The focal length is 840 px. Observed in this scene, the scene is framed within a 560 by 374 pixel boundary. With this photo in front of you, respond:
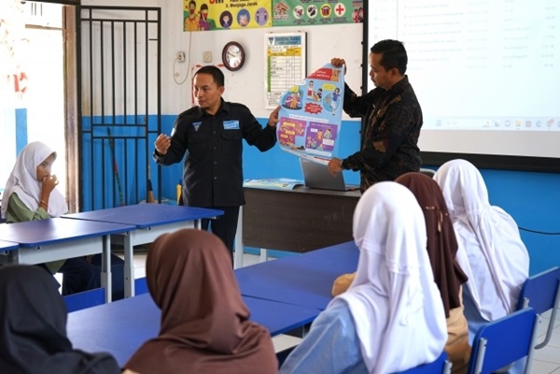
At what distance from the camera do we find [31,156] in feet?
15.3

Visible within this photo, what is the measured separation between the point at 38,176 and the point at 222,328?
3.21 metres

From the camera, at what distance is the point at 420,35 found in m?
6.07

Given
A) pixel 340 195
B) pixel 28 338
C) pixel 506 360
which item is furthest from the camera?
pixel 340 195

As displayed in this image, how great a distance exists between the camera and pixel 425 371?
2.24 m

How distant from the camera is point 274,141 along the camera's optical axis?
5.02m

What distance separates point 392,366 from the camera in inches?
85.7

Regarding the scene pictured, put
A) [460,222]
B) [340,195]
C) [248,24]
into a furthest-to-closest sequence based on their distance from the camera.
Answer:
[248,24] > [340,195] > [460,222]

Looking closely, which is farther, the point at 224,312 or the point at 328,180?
the point at 328,180

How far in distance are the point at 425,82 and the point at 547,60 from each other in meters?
0.93

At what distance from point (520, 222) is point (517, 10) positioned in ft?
4.72

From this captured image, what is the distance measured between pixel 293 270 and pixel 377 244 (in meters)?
1.15

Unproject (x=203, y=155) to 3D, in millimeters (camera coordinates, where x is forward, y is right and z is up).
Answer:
(4922, -448, 184)

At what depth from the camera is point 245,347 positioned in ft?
5.98

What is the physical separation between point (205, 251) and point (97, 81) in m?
6.23

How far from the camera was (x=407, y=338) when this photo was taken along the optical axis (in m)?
2.20

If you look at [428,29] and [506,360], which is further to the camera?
[428,29]

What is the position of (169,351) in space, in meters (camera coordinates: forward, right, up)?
(1.75, -0.23, -0.34)

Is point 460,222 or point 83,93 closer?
point 460,222

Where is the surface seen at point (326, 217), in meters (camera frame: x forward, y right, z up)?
(5.54, 0.31, -0.20)

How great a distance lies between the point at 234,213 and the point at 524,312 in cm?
276

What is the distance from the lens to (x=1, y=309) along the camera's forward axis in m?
1.57

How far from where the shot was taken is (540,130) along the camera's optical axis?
18.2ft
